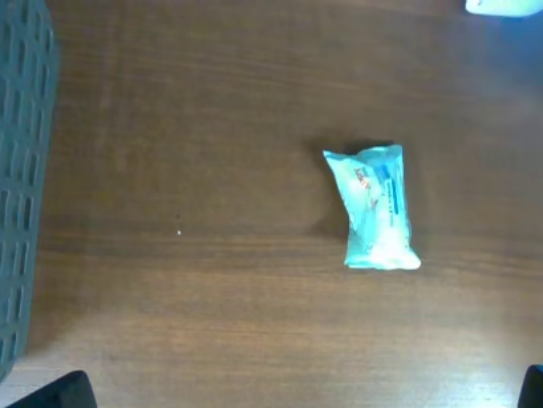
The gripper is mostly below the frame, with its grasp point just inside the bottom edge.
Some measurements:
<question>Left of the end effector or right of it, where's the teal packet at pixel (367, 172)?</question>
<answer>right</answer>
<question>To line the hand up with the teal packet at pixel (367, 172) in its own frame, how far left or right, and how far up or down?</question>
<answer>51 millimeters right, 47 millimeters down</answer>
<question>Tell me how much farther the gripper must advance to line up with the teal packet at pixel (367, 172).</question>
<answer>roughly 316 millimeters</answer>
